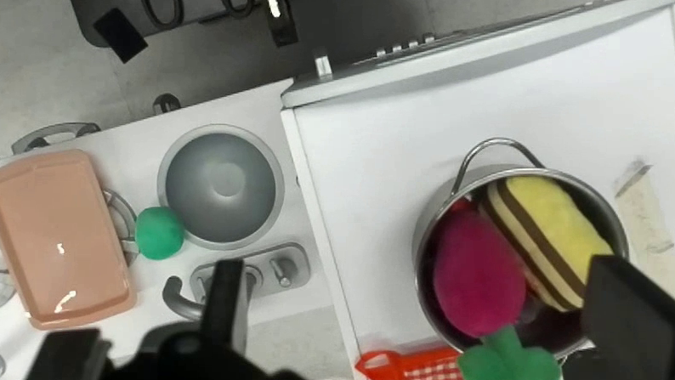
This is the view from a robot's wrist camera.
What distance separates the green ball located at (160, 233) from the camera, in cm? 77 cm
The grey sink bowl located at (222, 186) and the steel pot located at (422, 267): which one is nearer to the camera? the steel pot
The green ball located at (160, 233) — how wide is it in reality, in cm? 6 cm
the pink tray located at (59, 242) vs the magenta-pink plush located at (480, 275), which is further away the pink tray
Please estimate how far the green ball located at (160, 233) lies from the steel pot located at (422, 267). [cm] 47 cm
